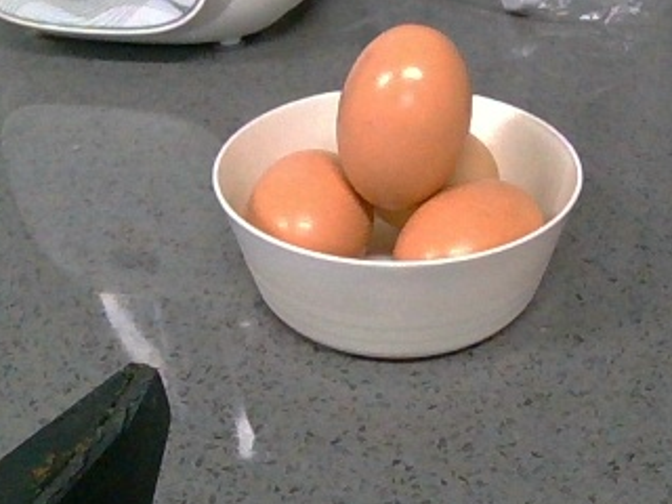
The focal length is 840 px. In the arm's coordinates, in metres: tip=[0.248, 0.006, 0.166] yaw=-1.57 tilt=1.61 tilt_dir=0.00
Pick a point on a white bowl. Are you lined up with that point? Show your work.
White bowl: pixel (379, 307)
Spot straight below the gripper: below the picture
Gap right in the picture ~ -0.022 m
Gap up in the picture ~ 0.118 m
Picture right, in the arm's axes = (cos(yaw), sin(yaw)) = (cos(-1.57), sin(-1.57)) = (0.001, -1.000)
Picture up, in the arm's axes = (-sin(yaw), cos(yaw)) = (1.000, 0.001)
Move = gap right * picture right + gap up * picture up = -0.022 * (0.001, -1.000) + 0.118 * (1.000, 0.001) = (0.118, 0.022) m
New position = tip + move = (0.248, 0.006) + (0.118, 0.022) = (0.366, 0.028) m
Distance to move = sqrt(0.118**2 + 0.022**2) = 0.120 m
Lined up (within 0.02 m)? 0.120 >= 0.02, so no
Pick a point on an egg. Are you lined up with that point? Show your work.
Egg: pixel (404, 116)
Spot straight below the gripper: below the picture
Gap right in the picture ~ -0.014 m
Gap up in the picture ~ 0.160 m
Picture right, in the arm's axes = (cos(yaw), sin(yaw)) = (cos(-1.57), sin(-1.57)) = (0.001, -1.000)
Picture up, in the arm's axes = (-sin(yaw), cos(yaw)) = (1.000, 0.001)
Move = gap right * picture right + gap up * picture up = -0.014 * (0.001, -1.000) + 0.160 * (1.000, 0.001) = (0.160, 0.014) m
New position = tip + move = (0.248, 0.006) + (0.160, 0.014) = (0.408, 0.020) m
Distance to move = sqrt(0.160**2 + 0.014**2) = 0.161 m
Lined up (within 0.02 m)? 0.161 >= 0.02, so no
